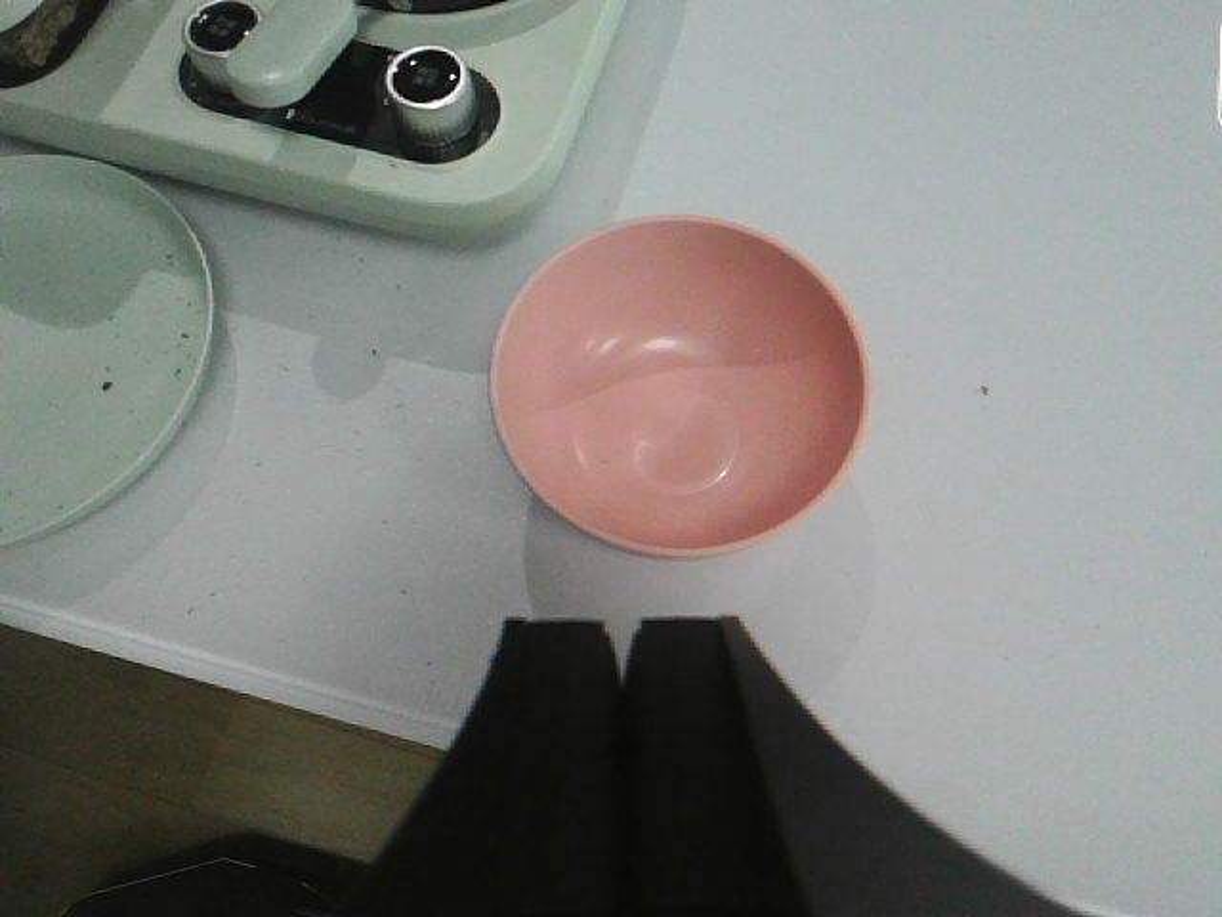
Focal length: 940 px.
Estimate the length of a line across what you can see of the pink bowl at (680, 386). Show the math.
Real size ≈ 13.4 cm
Opposite edges: (521, 473), (837, 295)
Size in pixels = sqrt((837 - 521)^2 + (473 - 295)^2) = 363 px
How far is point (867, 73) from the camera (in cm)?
46.4
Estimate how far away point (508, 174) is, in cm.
36.7
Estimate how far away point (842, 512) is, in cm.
37.8
